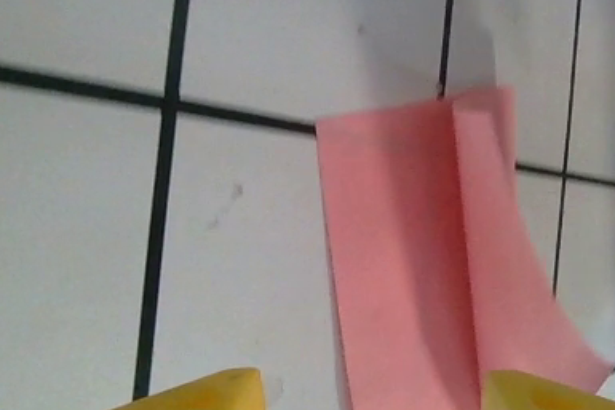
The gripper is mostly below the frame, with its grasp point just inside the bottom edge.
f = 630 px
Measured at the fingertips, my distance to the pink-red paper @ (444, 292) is 13.1 centimeters.
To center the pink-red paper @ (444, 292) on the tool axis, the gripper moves 2.7 centimeters to the right and 6.5 centimeters down.
